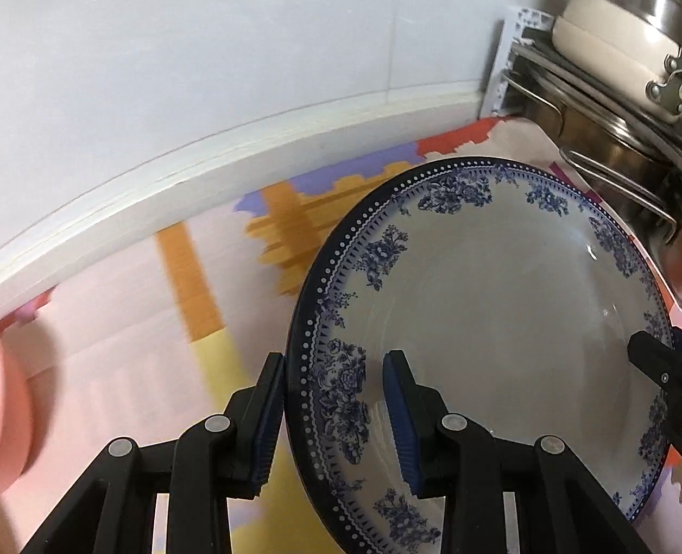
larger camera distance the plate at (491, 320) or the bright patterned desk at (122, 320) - The bright patterned desk
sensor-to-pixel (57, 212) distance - 17 centimetres
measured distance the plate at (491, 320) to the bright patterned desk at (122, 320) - 22 centimetres
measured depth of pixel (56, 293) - 18 centimetres
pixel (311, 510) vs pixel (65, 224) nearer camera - Pixel (311, 510)
